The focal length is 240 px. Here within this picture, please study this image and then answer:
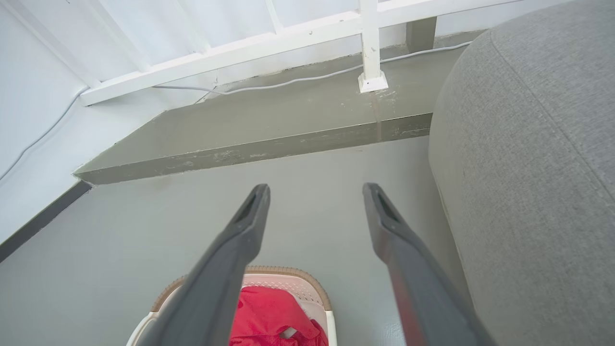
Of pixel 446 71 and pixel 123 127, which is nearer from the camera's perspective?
pixel 446 71

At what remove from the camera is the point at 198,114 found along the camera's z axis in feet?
2.541

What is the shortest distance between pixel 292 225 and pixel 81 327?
54.6 centimetres

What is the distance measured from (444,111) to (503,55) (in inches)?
3.97

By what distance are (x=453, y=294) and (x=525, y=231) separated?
173 mm

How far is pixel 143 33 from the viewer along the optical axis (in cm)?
74.2

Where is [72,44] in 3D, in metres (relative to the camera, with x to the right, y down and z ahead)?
(-0.630, -0.341, 0.596)

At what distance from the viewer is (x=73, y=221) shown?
73.6 cm

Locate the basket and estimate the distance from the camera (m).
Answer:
(298,284), 0.340 m

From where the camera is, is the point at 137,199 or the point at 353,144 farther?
the point at 137,199

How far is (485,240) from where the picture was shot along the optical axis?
0.230 m

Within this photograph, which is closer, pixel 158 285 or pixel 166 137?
pixel 158 285

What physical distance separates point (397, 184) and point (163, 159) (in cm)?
64.4

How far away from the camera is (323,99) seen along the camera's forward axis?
0.644 meters

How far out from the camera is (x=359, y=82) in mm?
638

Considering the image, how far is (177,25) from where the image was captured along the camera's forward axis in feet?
2.351

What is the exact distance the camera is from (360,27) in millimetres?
505

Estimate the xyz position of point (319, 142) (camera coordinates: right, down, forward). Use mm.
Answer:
(31, -73, 602)
